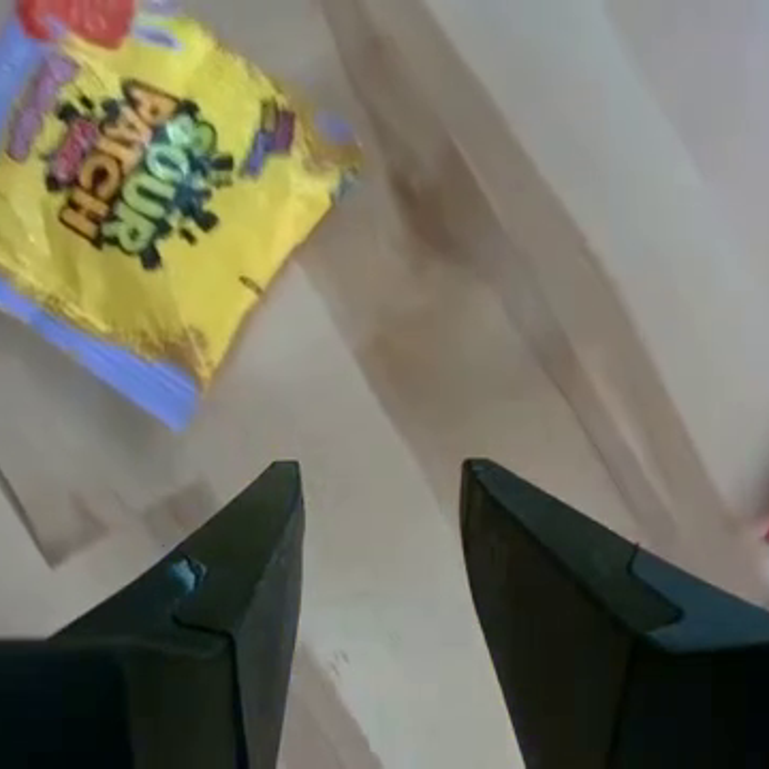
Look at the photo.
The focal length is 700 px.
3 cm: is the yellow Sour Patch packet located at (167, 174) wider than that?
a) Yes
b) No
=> a)
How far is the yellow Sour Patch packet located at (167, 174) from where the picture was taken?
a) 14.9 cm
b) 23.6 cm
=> a)
